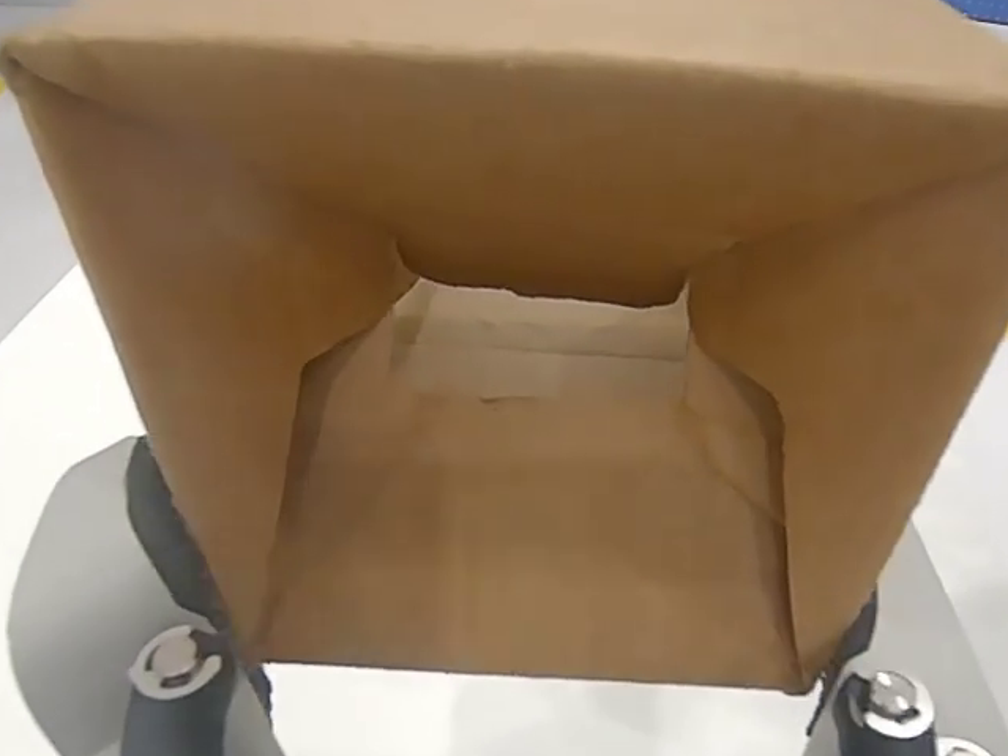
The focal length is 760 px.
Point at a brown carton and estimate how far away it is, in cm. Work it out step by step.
Position in the image: (350, 164)
Opposite edges: (83, 263), (1007, 319)
Size in the image = √((1007 - 83)² + (319 - 263)²) = 926 px
Real size ≈ 8.4 cm
Distance = focal length × real size / size in the image = 760 × 8.4 / 926 = 6.9 cm
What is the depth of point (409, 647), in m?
0.106
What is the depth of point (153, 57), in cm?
5.8
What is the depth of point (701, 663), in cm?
10.6
